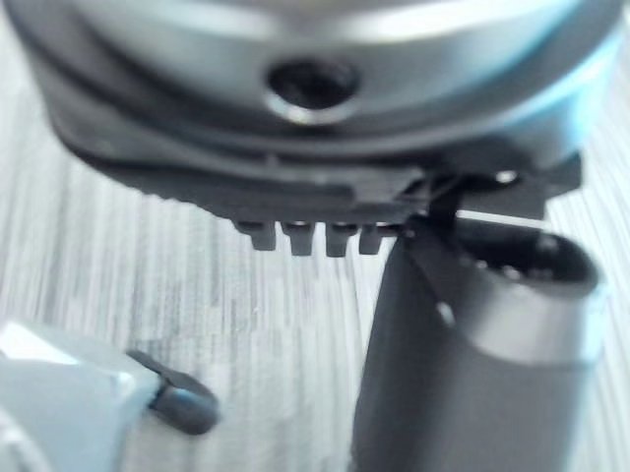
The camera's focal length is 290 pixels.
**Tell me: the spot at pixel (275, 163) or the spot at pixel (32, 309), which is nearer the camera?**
The spot at pixel (275, 163)

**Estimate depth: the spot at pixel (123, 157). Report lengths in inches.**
2.1 inches

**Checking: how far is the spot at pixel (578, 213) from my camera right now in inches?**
34.3 inches

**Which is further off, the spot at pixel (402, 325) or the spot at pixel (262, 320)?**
The spot at pixel (262, 320)

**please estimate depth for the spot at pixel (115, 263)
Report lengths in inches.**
19.7 inches

